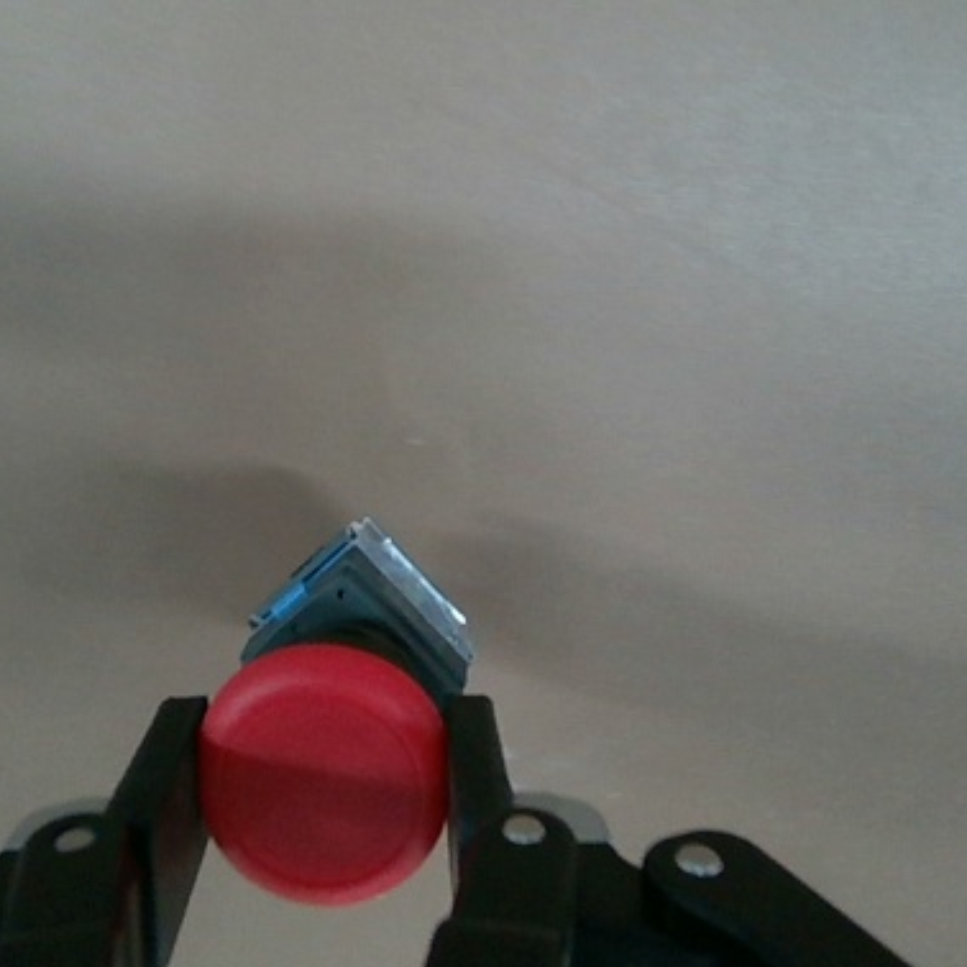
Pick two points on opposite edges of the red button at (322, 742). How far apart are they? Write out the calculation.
Physical size ~ 3.7 cm
Opposite edges: (322, 645), (322, 904)
Size in pixels = 904 - 645 = 259 px
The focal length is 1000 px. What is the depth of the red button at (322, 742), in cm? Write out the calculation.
Distance from the camera = focal length * physical size / size in pixels = 1000 * 3.7 / 259 = 14.3 cm
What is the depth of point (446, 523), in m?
0.26
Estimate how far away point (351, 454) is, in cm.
25.5
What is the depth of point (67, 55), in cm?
24.3
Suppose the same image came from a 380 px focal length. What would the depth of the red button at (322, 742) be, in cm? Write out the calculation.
Distance from the camera = focal length * physical size / size in pixels = 380 * 3.7 / 259 = 5.4 cm
